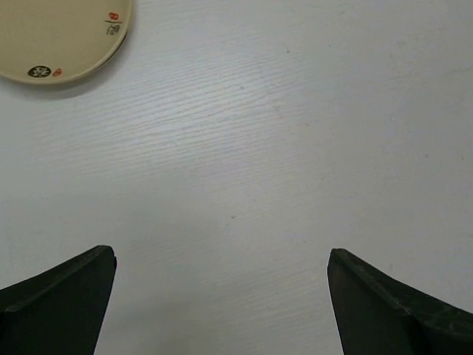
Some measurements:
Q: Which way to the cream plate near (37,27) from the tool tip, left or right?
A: Going by the photo, left.
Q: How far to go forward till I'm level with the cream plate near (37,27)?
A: 26 centimeters in the pointing direction.
